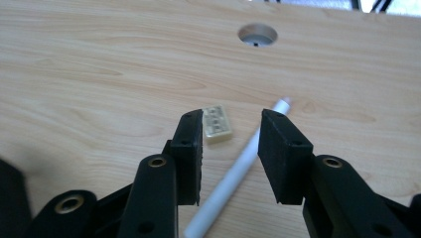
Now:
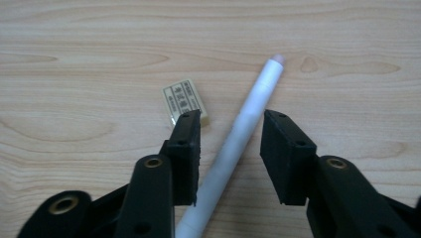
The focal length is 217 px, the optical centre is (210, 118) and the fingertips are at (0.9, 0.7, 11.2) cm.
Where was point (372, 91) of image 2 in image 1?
[353, 134]
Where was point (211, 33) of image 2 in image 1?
[240, 72]
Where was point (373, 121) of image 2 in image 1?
[350, 155]
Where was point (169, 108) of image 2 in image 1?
[205, 123]
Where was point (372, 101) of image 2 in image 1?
[352, 141]
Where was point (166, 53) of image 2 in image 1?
[203, 82]
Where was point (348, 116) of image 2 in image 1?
[332, 148]
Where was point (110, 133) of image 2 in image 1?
[158, 134]
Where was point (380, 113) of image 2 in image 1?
[356, 150]
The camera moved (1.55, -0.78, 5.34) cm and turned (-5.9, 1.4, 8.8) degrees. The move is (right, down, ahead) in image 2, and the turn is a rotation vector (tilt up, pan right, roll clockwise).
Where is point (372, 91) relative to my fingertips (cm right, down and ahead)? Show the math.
Same point in image 1: (353, 134)
Lens distortion: small
Without the rotation = (353, 134) rotated by (5.9, -1.4, -8.8) degrees = (345, 90)
Disparity in x = 345 − 372 = -27 px
Pixels from centre = 345 − 210 = 135 px
Depth = (focal length × move right − pixels from centre × move ahead) ÷ disparity = (217 × 1.55 − 135 × 5.34) ÷ (-27) = (336.35 − 720.9) ÷ (-27) = -384.55 ÷ (-27) = 14.2 cm
Right of the camera ≈ 10.8 cm
Down from the camera ≈ -1.8 cm
From the fingertips = (right, down, depth) − fingertips = (10.8, -1.8, 14.2) − (0.9, 0.7, 11.2) = (9.9, -2.5, 3.0) cm
Between the fingers? no
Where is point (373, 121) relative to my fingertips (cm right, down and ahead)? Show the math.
Same point in image 1: (350, 155)
Lens distortion: small
Without the rotation = (350, 155) rotated by (5.9, -1.4, -8.8) degrees = (344, 111)
Disparity in x = 344 − 373 = -29 px
Pixels from centre = 344 − 210 = 134 px
Depth = (focal length × move right − pixels from centre × move ahead) ÷ disparity = (217 × 1.55 − 134 × 5.34) ÷ (-29) = (336.35 − 715.56) ÷ (-29) = -379.21 ÷ (-29) = 13.1 cm
Right of the camera ≈ 10.0 cm
Down from the camera ≈ 0.2 cm
From the fingertips = (right, down, depth) − fingertips = (10.0, 0.2, 13.1) − (0.9, 0.7, 11.2) = (9.1, -0.5, 1.9) cm
Between the fingers? no
